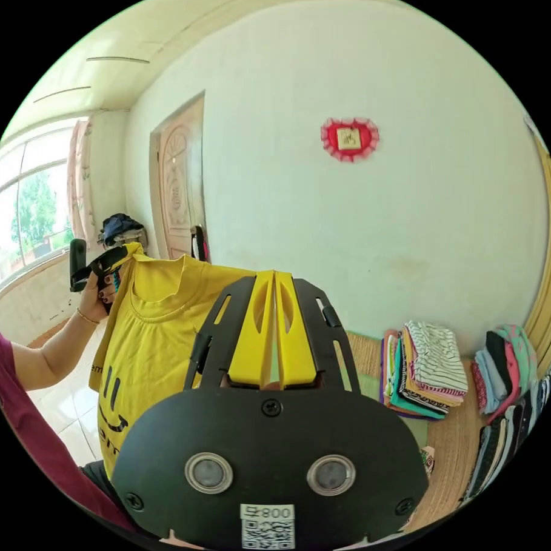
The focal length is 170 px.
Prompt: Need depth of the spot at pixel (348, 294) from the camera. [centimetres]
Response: Maybe 84 centimetres.

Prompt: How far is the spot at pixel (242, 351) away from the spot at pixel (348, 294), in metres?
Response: Around 0.87 metres.

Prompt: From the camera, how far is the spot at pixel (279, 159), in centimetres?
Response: Somewhere near 76 centimetres.

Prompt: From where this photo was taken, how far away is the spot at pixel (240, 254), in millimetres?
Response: Around 1101 millimetres.

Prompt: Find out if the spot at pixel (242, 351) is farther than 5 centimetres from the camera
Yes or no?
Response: yes

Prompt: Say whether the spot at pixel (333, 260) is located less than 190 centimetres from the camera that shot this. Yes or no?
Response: yes

